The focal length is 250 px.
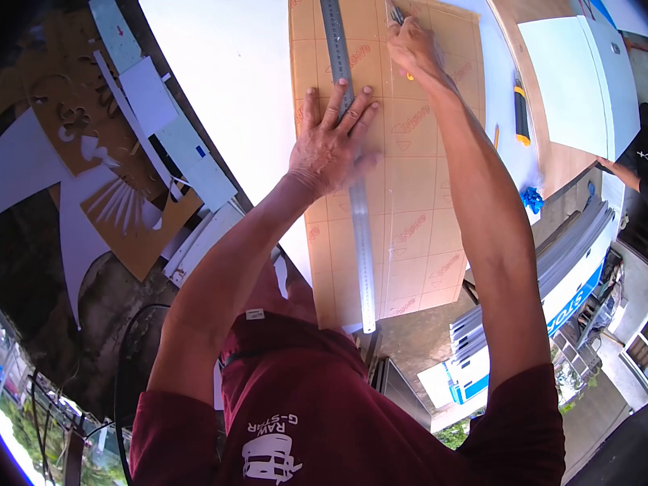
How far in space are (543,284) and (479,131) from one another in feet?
2.064

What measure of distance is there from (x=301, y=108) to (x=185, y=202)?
2.907 feet

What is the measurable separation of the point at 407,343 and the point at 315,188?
1819mm

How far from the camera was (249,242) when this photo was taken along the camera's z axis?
26.8 centimetres

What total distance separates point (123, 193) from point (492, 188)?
111.0cm

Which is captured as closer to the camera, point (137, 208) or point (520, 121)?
point (520, 121)

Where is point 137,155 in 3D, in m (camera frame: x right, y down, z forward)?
(-0.827, -0.392, 0.820)

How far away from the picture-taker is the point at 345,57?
11.49 inches

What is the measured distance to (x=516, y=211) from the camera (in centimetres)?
18.9

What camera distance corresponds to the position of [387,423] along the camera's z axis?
205 mm

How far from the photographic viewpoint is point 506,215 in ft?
0.637

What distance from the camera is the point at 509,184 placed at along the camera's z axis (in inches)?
7.61

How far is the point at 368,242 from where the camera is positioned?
43.9cm

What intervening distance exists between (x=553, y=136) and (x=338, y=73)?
74.1cm

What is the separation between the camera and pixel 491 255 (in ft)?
0.685

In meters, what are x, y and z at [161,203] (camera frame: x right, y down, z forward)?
(-0.703, -0.173, 0.902)

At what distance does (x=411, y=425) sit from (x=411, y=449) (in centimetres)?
7.2

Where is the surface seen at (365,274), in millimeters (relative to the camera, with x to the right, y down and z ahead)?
(78, 61, 468)

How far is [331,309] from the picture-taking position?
0.503m
